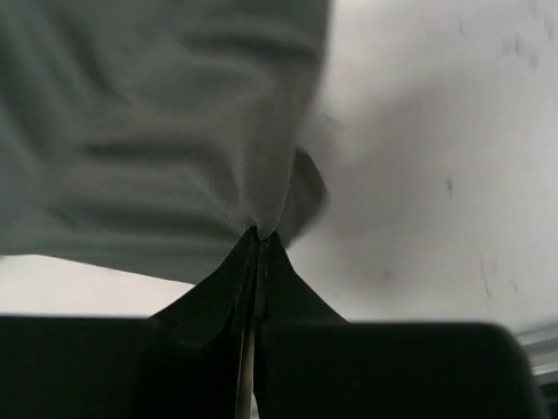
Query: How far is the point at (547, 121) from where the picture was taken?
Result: 159 millimeters
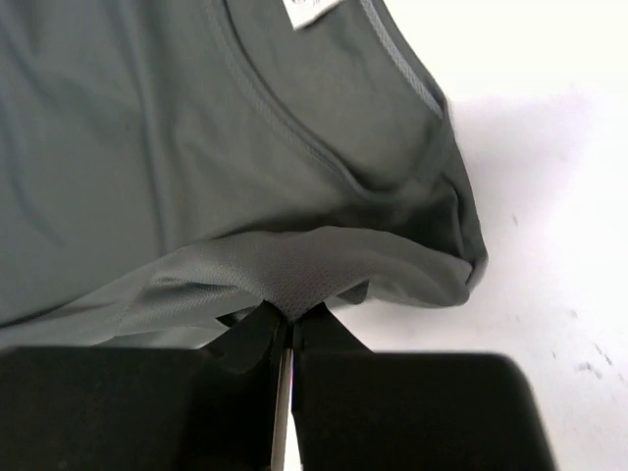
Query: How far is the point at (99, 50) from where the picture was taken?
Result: 202 millimeters
